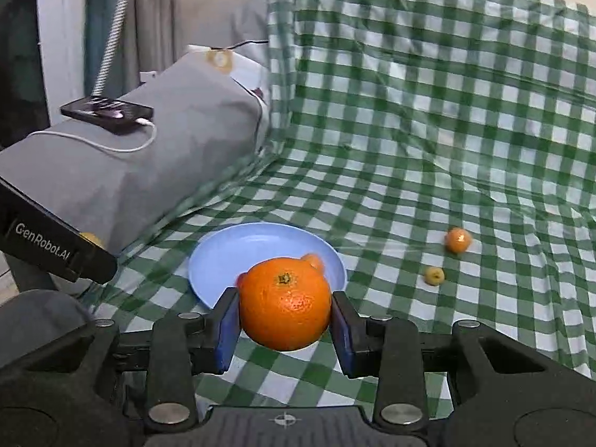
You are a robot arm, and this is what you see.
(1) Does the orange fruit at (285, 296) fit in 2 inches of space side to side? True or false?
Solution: true
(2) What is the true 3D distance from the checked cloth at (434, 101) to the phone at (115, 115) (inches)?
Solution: 23.4 inches
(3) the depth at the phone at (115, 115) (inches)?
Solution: 20.3 inches
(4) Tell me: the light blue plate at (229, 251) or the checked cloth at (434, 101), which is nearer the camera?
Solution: the light blue plate
